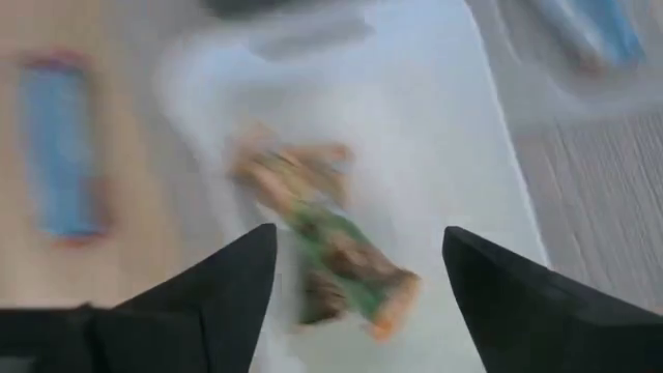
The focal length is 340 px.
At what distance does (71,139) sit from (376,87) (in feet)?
0.65

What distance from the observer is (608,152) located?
228 mm

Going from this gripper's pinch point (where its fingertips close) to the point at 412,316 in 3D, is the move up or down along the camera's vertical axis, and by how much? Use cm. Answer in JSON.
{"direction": "down", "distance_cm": 6.8}

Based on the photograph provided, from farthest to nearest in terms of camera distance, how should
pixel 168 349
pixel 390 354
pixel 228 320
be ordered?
pixel 390 354, pixel 228 320, pixel 168 349

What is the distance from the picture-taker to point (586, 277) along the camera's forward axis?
227mm

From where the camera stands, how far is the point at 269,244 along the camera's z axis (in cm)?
9.2

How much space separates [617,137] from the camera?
228mm

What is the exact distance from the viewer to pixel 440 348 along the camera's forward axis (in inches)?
8.72

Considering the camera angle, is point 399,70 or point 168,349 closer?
point 168,349

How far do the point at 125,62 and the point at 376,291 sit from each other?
22.0 cm

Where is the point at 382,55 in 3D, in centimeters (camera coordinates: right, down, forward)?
(3.5, -8.8, 22.5)

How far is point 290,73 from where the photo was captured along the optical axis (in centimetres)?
22.3

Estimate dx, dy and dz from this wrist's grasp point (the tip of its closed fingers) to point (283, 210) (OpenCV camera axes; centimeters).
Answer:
(-3.6, -0.5, 7.5)

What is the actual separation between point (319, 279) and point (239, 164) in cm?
8.1

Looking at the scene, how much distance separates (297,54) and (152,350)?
0.21 meters

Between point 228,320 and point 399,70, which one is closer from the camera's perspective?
point 228,320

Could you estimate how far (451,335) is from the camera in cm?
22.2

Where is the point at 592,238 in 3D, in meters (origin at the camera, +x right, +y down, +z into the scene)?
(0.179, 0.036, 0.227)

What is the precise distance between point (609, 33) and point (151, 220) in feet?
1.04

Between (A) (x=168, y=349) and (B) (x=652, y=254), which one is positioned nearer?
(A) (x=168, y=349)

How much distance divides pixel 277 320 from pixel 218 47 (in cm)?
18.6

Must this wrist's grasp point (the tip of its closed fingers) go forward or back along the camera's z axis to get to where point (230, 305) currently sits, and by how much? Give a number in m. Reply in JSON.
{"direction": "back", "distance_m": 0.041}

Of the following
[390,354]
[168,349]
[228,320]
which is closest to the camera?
[168,349]

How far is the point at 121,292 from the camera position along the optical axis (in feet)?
0.73

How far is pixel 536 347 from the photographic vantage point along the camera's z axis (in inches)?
2.59

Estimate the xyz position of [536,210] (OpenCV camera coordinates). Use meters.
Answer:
(0.140, 0.017, 0.227)

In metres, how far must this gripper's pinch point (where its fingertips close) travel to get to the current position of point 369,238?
0.11
